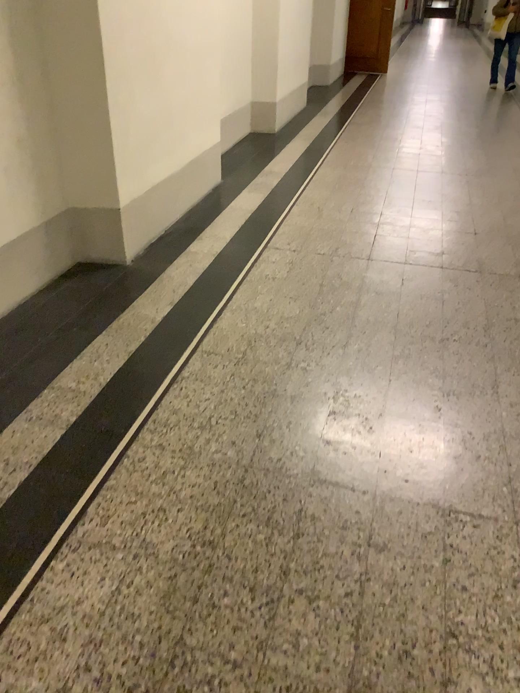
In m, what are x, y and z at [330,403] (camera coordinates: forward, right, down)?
(2.13, 0.26, 0.24)

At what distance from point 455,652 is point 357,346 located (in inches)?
52.3

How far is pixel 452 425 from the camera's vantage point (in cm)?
205

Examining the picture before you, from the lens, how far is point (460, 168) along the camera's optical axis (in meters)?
4.98

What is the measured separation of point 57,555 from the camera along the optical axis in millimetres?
1523

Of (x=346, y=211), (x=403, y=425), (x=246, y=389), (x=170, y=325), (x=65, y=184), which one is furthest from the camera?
(x=346, y=211)

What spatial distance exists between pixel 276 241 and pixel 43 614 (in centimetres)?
253

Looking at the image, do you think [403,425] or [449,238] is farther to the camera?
[449,238]

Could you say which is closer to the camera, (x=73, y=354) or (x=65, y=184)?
(x=73, y=354)

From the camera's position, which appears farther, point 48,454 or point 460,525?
point 48,454

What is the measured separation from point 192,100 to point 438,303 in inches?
85.9

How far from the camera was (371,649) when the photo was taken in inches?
52.6

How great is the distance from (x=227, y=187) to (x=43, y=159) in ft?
6.06

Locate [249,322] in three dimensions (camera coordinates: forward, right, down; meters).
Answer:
(2.62, -0.04, -0.08)

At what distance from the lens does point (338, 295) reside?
2.88 meters

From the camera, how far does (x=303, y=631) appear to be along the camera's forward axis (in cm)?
137

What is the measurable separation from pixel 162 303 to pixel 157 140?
3.65 ft

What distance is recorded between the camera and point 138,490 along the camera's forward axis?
5.69ft

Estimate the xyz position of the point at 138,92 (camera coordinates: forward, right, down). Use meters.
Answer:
(3.01, -0.63, -1.29)

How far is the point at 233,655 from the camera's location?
1.31 metres

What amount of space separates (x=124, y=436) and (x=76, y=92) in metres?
1.71

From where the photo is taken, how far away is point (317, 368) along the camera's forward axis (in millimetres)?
2316

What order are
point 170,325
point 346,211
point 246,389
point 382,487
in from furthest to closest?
point 346,211 → point 170,325 → point 246,389 → point 382,487
